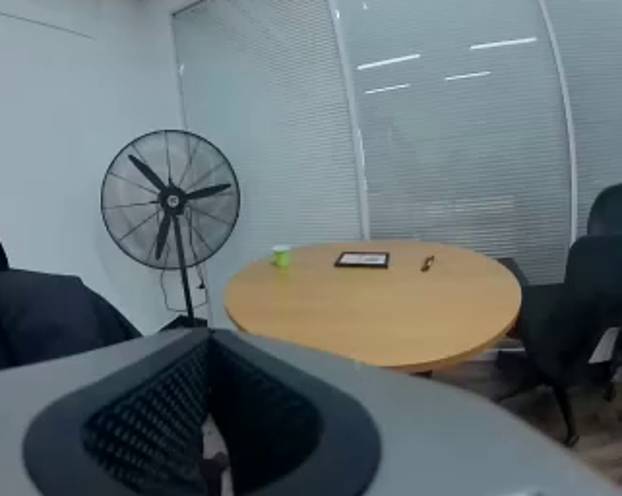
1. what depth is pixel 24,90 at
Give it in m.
0.84 m
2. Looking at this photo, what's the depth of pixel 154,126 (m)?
1.69 m
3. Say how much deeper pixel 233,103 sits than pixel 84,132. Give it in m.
0.38 m
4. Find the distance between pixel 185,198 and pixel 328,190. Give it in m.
0.80 m
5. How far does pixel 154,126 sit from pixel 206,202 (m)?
0.75 m
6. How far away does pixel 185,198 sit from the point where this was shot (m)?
1.46 m
